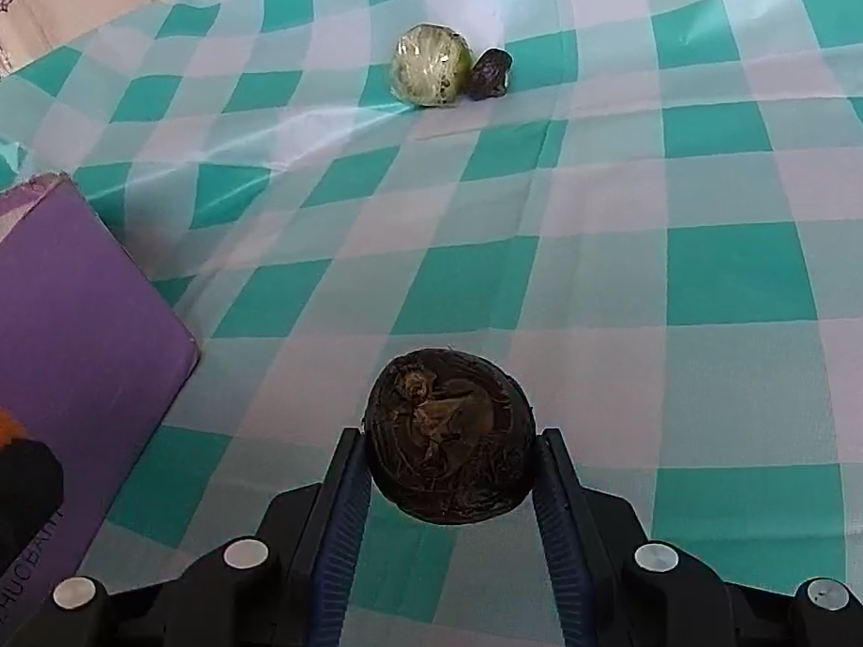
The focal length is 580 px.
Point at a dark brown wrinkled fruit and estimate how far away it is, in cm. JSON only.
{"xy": [448, 433], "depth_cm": 11.0}
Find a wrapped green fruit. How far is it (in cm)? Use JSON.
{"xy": [433, 65], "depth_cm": 38.5}
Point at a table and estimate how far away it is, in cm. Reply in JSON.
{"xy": [822, 245], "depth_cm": 19.4}
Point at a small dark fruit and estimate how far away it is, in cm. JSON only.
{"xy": [492, 72], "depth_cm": 37.2}
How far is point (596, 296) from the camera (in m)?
0.22
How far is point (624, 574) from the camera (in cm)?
7.5
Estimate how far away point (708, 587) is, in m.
0.07
